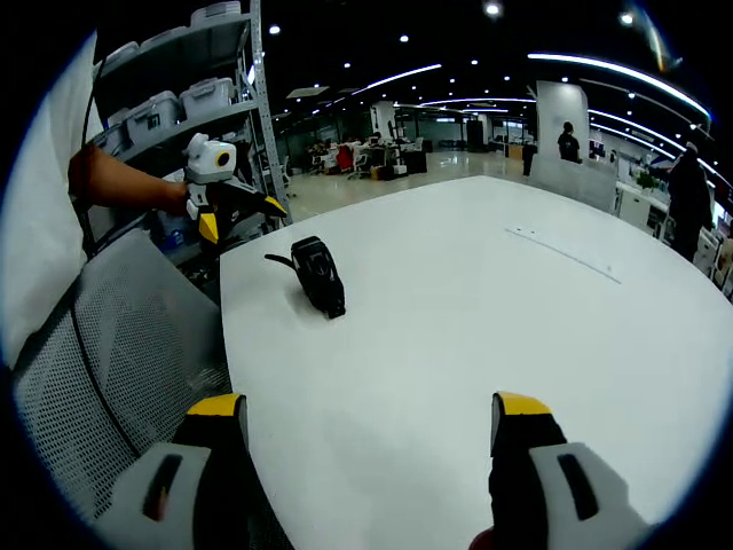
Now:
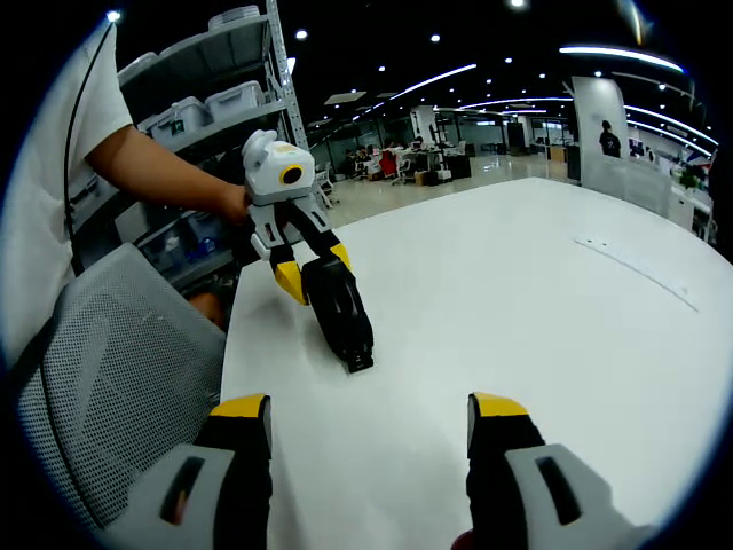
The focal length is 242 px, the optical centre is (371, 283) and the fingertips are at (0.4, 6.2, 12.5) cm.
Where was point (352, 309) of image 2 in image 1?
[330, 273]
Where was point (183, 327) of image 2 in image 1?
[186, 304]
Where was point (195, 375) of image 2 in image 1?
[199, 343]
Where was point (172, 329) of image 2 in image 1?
[176, 306]
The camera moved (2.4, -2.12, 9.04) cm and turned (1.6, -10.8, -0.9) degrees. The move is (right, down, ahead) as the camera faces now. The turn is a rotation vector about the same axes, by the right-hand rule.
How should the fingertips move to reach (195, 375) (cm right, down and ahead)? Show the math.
In image 1: (199, 343)
Lens distortion: too large to triangulate
Depth by eye ≈ 21.2 cm
Right of the camera ≈ -20.4 cm
Down from the camera ≈ 10.7 cm
Offset = (right, down, depth) − fingertips = (-20.4, 10.7, 21.2) − (0.4, 6.2, 12.5) = (-20.8, 4.5, 8.7) cm
Between the fingers? no
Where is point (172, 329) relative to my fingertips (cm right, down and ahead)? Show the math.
In image 1: (176, 306)
Lens distortion: too large to triangulate
Depth by eye ≈ 21.4 cm
Right of the camera ≈ -23.8 cm
Down from the camera ≈ 5.5 cm
Offset = (right, down, depth) − fingertips = (-23.8, 5.5, 21.4) − (0.4, 6.2, 12.5) = (-24.2, -0.7, 8.9) cm
Between the fingers? no
